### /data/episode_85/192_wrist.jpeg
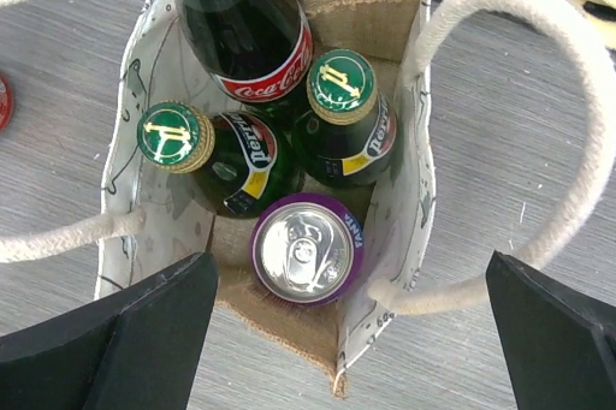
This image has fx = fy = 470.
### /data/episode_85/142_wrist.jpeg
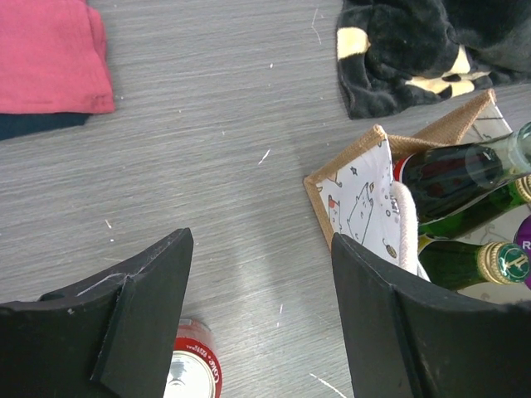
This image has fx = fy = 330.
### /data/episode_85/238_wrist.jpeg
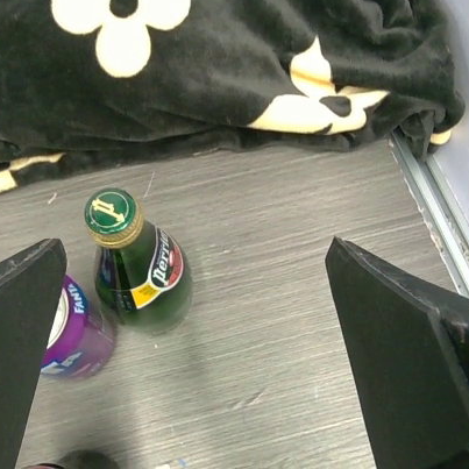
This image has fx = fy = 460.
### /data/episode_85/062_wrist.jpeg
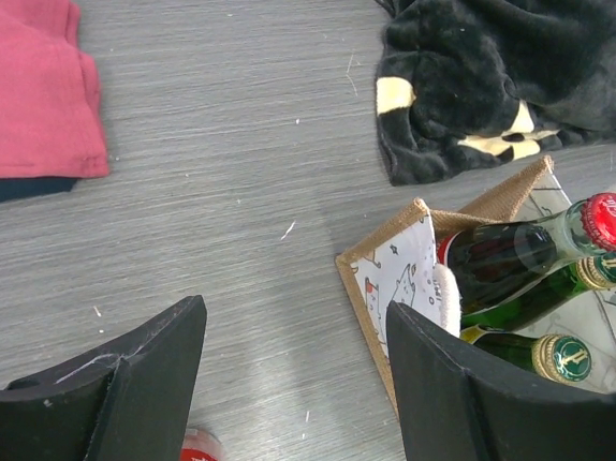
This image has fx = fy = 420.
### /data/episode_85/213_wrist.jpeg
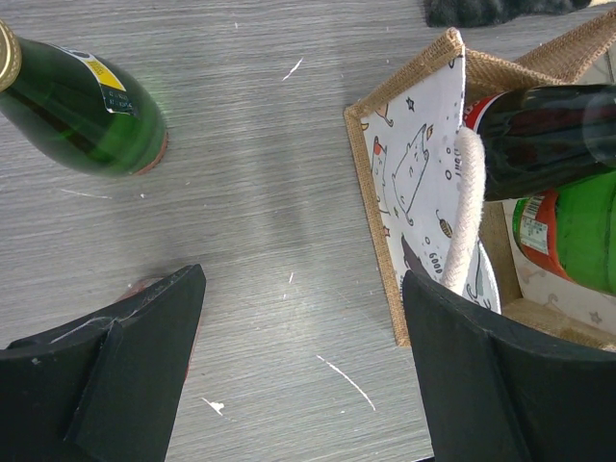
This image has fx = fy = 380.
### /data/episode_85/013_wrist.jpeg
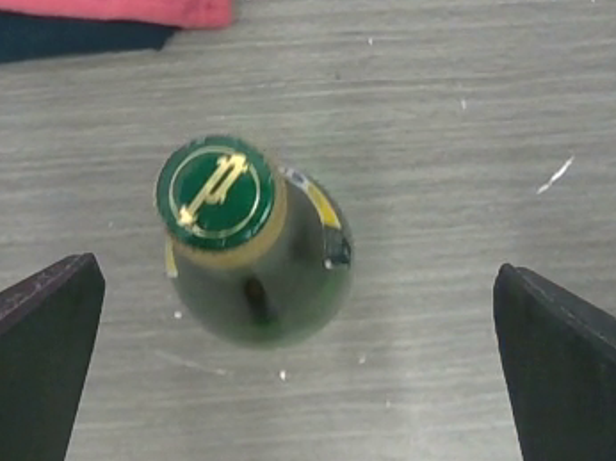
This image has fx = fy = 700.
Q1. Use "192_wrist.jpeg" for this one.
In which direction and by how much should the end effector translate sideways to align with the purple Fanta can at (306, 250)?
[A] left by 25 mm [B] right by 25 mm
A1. A

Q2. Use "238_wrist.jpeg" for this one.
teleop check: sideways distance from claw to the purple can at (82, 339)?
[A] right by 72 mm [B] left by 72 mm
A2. B

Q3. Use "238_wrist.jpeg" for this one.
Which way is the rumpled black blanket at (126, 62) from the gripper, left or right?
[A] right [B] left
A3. B

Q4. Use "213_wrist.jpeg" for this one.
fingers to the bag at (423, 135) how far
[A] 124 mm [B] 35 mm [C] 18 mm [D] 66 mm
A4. A

